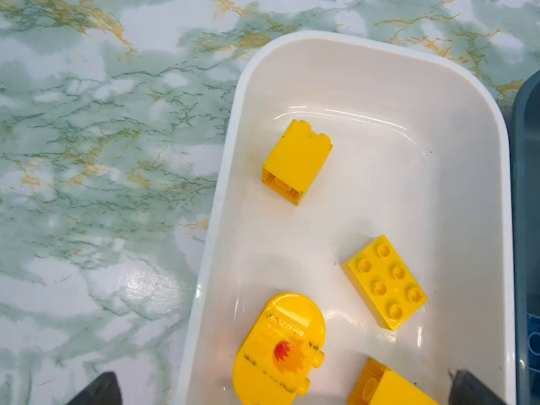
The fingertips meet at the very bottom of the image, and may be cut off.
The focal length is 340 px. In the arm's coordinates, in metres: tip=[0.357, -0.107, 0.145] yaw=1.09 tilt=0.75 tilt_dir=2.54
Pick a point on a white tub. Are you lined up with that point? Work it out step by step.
White tub: pixel (301, 37)
Going straight down, the gripper lands at: (258, 345)
Gap right in the image ≈ 0.020 m
Gap up in the image ≈ 0.165 m
Image right, in the arm's axes = (cos(yaw), sin(yaw)) = (cos(1.09), sin(1.09)) = (0.462, 0.887)
Image up, in the arm's axes = (-sin(yaw), cos(yaw)) = (-0.887, 0.462)
Move = gap right × image right + gap up × image up = 0.020 × (0.462, 0.887) + 0.165 × (-0.887, 0.462) = (-0.137, 0.094) m
Target = tip + move = (0.357, -0.107) + (-0.137, 0.094) = (0.220, -0.013) m
Length of the move = √((-0.137)² + 0.094²) = 0.166 m
Lined up (within 0.02 m)? 0.166 ≥ 0.02, so no
